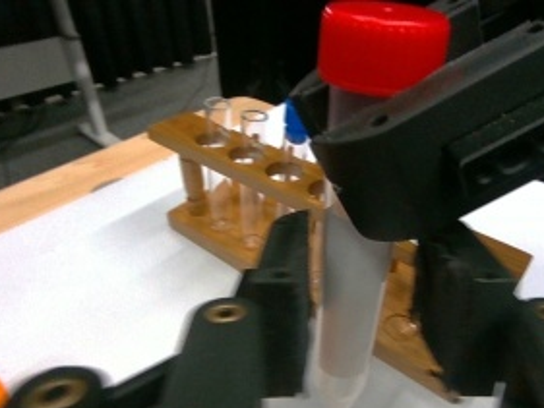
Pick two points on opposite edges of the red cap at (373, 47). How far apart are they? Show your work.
Real span ≈ 1.8 cm
Edge pixels: (321, 42), (444, 56)
Span in the image = √((444 - 321)² + (56 - 42)²) = 124 px
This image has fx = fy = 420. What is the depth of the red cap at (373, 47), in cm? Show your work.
Distance = focal length × real span / span in the image = 420 × 1.8 / 124 = 6.1 cm
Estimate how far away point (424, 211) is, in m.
0.06
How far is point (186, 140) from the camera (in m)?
0.26
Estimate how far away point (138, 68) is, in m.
2.16
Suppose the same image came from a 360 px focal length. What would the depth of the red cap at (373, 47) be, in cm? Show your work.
Distance = focal length × real span / span in the image = 360 × 1.8 / 124 = 5.2 cm
